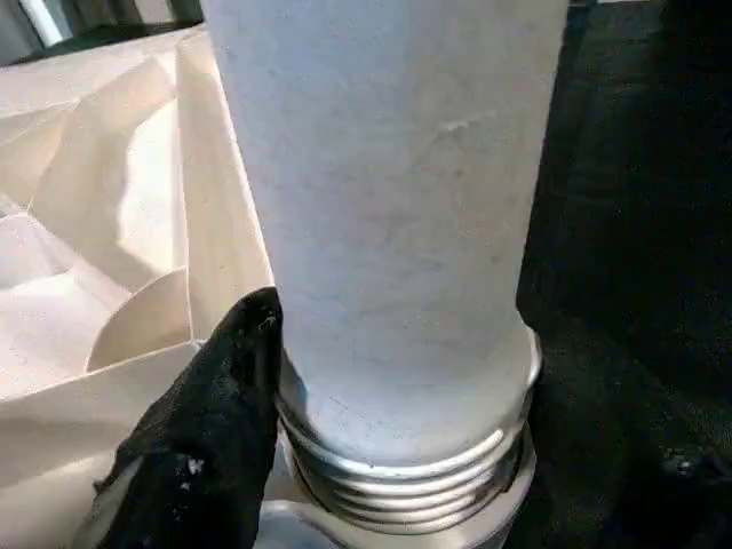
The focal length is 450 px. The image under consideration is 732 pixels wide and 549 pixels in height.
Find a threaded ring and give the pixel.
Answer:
[402,482]

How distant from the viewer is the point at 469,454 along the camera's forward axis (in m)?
0.074

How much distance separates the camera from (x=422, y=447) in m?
0.073
